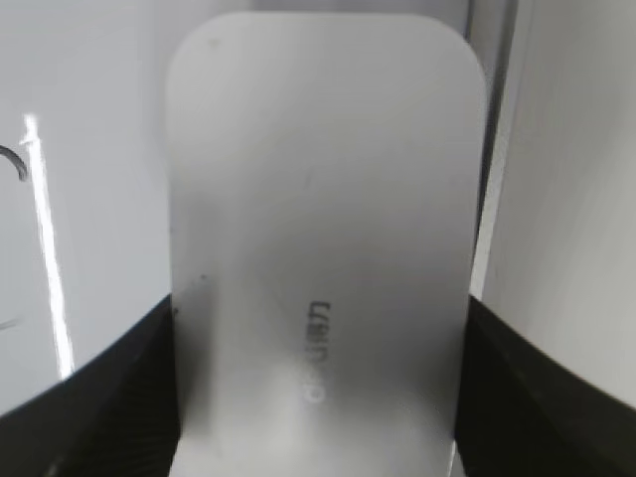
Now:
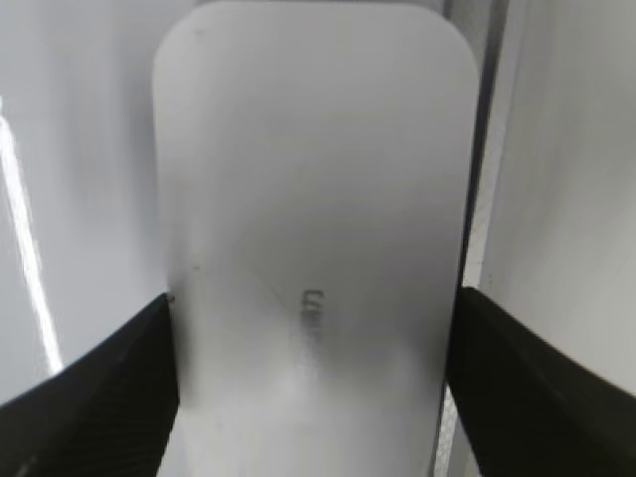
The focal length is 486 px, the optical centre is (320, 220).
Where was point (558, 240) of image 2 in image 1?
[559, 241]
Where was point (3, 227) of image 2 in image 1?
[106, 207]
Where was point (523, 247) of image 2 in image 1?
[528, 246]
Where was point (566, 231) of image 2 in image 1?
[565, 233]
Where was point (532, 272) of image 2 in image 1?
[536, 268]
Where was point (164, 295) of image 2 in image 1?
on the gripper
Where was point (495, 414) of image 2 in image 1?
on the gripper
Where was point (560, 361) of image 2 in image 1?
on the gripper
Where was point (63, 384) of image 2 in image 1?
on the gripper
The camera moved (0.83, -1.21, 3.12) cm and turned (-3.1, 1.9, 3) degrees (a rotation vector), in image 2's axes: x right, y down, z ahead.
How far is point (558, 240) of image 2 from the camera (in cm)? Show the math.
Same point in image 1: (559, 241)
Lens distortion: small
Corrected for the turn = (559, 241) rotated by (3.1, -1.9, -3) degrees = (539, 203)
Disparity in y = 203 - 240 = -37 px
Pixels from centre = 203 - 220 = -17 px
Depth = (focal length * move down - pixels from centre * move ahead) / disparity = (486 * (-1.21) - (-17) * 3.12) / (-37) = (-588.06 - (-53.04)) / (-37) = -535.02 / (-37) = 14.5 cm
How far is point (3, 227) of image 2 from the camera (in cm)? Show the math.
Same point in image 1: (106, 207)
Lens distortion: small
Corrected for the turn = (106, 207) rotated by (3.1, -1.9, -3) degrees = (85, 192)
Disparity in x = 85 - 3 = 82 px
Pixels from centre = 85 - 320 = -235 px
Depth = (focal length * move right - pixels from centre * move ahead) / disparity = (486 * 0.83 - (-235) * 3.12) / 82 = (403.38 - (-733.2)) / 82 = 1136.58 / 82 = 13.9 cm
